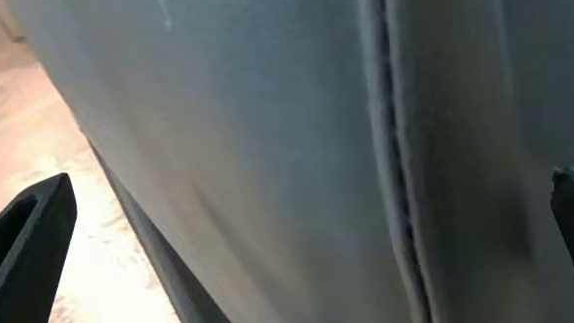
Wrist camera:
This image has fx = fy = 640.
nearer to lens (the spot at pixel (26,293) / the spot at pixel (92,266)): the spot at pixel (26,293)
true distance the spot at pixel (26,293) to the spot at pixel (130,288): 41.7 inches
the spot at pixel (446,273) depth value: 4.1 inches
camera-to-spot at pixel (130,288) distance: 43.6 inches
